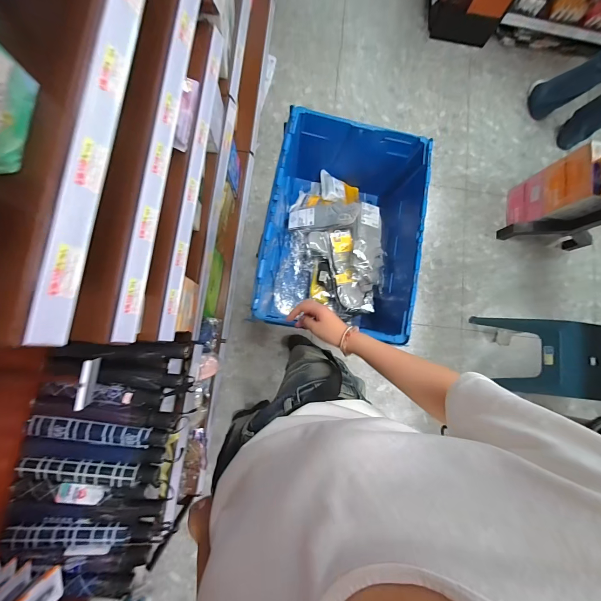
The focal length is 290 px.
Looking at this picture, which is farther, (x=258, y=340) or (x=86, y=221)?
(x=258, y=340)

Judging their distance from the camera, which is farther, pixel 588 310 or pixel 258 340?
pixel 588 310

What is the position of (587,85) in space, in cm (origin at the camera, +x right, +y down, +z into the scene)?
(129.1, -96.6, 129.8)

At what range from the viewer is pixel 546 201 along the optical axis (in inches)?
51.96

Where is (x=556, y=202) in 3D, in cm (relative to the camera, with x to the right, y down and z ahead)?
(113.6, -43.4, 127.6)

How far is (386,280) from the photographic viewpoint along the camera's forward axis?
0.90 meters

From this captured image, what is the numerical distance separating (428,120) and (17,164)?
181.1 centimetres

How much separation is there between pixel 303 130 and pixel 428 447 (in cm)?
85.5

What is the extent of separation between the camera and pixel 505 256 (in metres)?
1.52

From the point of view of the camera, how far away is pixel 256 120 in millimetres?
1355

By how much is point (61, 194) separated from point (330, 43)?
6.087ft

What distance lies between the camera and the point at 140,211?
0.53m

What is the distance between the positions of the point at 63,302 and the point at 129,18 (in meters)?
0.40

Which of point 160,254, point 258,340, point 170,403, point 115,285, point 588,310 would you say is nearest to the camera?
point 115,285

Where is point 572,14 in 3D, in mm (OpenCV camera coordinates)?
(1329, -1399, 1409)

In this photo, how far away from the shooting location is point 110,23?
1.258 ft

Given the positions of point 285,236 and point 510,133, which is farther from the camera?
point 510,133

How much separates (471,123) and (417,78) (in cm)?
38.7

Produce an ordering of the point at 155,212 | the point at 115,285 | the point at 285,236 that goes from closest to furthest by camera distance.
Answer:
the point at 115,285, the point at 155,212, the point at 285,236

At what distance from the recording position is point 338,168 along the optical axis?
0.98 m

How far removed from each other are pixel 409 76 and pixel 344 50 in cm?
38.3

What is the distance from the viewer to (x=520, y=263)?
152.3cm

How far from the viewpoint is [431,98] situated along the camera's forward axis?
1.58m
